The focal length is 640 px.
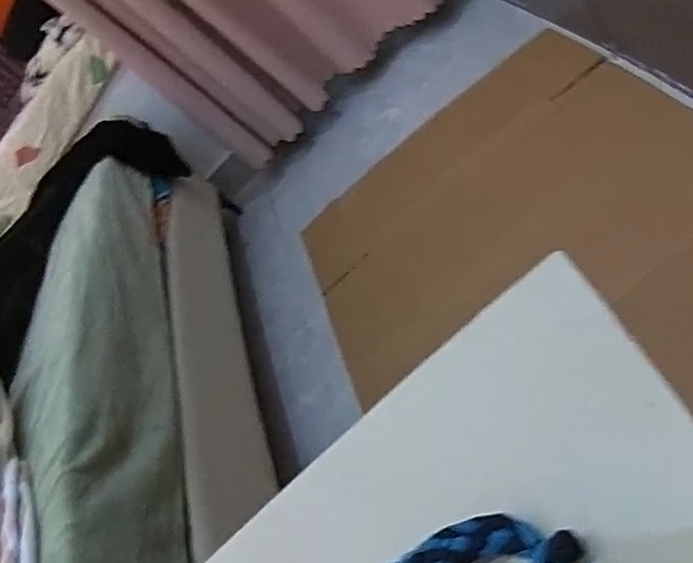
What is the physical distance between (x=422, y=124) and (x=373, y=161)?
13.1 centimetres

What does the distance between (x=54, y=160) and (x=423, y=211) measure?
3.504 ft

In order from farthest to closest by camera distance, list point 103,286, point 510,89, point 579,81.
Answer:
point 510,89
point 579,81
point 103,286

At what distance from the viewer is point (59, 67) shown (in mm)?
1504

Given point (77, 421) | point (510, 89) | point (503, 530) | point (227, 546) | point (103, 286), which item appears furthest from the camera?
point (510, 89)

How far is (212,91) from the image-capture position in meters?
1.520

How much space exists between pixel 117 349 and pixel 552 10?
99.3 cm

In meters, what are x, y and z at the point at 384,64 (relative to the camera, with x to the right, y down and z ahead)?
(0.074, -0.583, 1.643)

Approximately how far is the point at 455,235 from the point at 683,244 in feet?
1.306

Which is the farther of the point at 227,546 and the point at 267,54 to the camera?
the point at 267,54

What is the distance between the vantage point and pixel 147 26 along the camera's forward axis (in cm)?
137.8

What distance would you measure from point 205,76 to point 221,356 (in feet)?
2.601

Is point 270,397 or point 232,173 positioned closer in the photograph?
point 270,397

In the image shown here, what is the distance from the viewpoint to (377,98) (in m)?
1.546

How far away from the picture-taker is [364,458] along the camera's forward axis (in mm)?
272

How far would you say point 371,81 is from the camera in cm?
163.8

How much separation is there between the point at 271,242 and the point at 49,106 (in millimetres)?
756

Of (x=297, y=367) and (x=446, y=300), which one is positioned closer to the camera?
(x=446, y=300)

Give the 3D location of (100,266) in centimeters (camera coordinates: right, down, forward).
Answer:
(-38.0, -4.2, 94.2)

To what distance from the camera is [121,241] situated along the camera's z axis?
1.043 m

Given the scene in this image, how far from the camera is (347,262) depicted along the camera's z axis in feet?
4.022

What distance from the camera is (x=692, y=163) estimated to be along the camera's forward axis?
795mm

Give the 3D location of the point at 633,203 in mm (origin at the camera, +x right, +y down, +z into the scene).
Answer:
(388, -124, 826)
